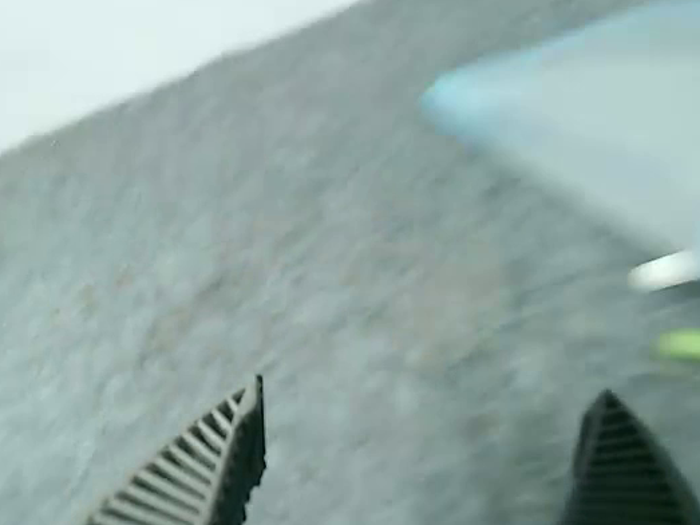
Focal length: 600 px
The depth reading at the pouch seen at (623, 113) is 273mm.
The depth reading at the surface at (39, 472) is 268mm.
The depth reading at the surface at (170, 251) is 320mm.
